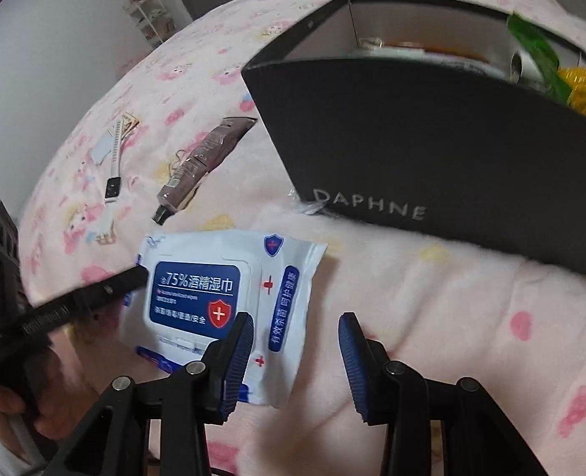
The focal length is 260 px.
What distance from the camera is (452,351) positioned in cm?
10.4

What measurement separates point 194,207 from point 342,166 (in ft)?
0.45

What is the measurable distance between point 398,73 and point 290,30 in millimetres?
91

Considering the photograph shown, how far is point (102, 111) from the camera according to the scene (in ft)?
1.75

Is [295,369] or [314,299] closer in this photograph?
[295,369]

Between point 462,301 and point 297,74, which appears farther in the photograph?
point 462,301

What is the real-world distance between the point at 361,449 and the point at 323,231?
0.13 m

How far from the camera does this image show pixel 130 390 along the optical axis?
5.9cm

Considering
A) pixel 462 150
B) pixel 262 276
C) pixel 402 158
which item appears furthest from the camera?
pixel 262 276

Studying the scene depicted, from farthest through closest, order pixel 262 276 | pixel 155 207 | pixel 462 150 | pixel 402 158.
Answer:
pixel 155 207 > pixel 262 276 > pixel 402 158 > pixel 462 150

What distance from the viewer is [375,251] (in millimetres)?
148

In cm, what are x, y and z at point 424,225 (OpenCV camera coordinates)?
(8.0, -0.9, 14.3)

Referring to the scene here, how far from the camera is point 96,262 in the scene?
21.7 cm

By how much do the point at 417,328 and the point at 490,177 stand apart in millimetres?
84

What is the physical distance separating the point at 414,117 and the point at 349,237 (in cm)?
8.7

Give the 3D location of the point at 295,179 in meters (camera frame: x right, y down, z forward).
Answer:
(0.001, -0.036, 0.158)

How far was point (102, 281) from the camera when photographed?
147mm

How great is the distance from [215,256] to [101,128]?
556 millimetres

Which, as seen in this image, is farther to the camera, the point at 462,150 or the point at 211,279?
the point at 211,279

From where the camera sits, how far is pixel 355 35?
21.6 cm

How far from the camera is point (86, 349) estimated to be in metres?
0.17

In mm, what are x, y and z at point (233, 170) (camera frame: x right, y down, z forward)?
(-52, -59, 217)

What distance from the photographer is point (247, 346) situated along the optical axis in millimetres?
105
